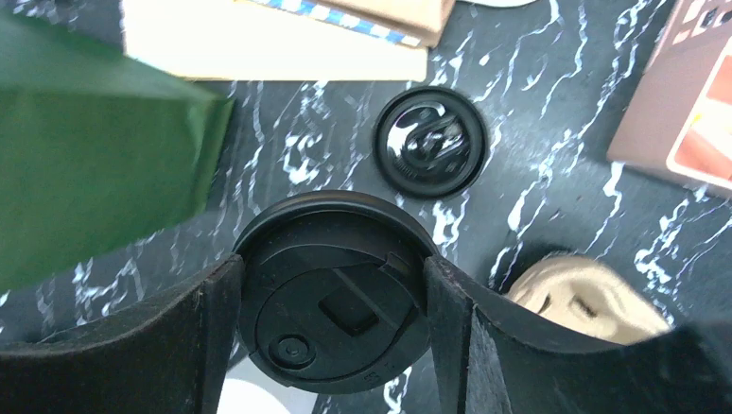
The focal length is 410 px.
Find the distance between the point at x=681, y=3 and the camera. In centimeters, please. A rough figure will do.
28 centimetres.
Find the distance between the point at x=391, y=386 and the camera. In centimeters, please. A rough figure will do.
37 centimetres.
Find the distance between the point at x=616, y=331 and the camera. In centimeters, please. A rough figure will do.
30 centimetres.
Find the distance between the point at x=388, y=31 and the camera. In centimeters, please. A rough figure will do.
30 centimetres.
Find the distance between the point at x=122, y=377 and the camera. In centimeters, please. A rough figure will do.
7 centimetres.
